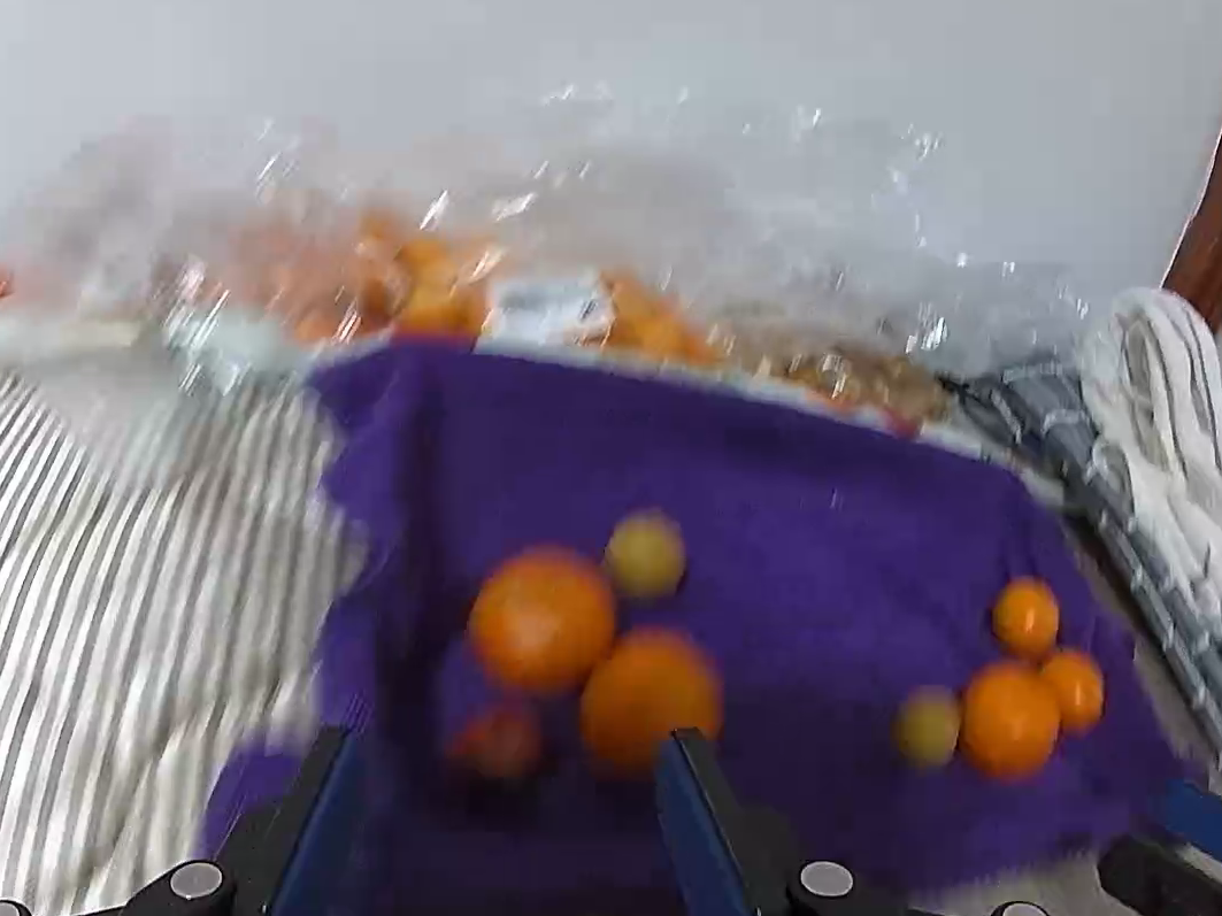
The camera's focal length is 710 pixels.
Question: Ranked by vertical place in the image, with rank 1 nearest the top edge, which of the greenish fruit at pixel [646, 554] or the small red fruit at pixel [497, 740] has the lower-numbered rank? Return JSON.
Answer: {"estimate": "the greenish fruit"}

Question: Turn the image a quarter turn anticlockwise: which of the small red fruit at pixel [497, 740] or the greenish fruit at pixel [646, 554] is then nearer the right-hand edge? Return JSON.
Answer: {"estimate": "the small red fruit"}

